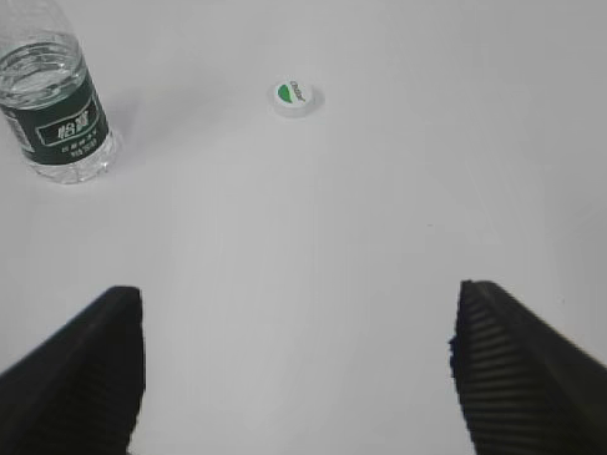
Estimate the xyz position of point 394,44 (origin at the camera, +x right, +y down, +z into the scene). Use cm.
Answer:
(7.7, -15.4, 50.9)

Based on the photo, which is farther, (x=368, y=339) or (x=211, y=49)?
(x=211, y=49)

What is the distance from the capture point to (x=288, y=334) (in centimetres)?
36.4

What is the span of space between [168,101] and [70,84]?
0.110m

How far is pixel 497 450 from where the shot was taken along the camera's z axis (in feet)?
0.335

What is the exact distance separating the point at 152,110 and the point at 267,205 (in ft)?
0.415

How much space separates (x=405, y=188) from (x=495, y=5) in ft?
0.749

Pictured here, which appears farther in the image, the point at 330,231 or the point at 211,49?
the point at 211,49

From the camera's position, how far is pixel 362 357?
356 mm

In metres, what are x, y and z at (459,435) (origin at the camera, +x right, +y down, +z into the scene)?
(0.083, 0.111, 0.333)

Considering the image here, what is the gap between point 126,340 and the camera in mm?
110

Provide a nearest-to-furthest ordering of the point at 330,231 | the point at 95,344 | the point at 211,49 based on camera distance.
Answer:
1. the point at 95,344
2. the point at 330,231
3. the point at 211,49

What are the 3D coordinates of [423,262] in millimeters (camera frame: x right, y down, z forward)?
(76, 22, 391)

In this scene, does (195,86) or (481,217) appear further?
(195,86)

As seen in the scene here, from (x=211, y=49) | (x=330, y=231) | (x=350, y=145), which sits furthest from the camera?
(x=211, y=49)

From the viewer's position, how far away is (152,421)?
13.20 inches

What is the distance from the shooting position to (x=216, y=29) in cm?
51.8

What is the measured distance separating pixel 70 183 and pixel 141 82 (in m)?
0.107

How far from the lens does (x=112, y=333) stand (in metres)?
0.103

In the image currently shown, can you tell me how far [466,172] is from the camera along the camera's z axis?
433mm

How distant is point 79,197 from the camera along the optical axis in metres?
0.418

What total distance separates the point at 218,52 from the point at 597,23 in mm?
328

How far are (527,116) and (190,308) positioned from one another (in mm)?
288
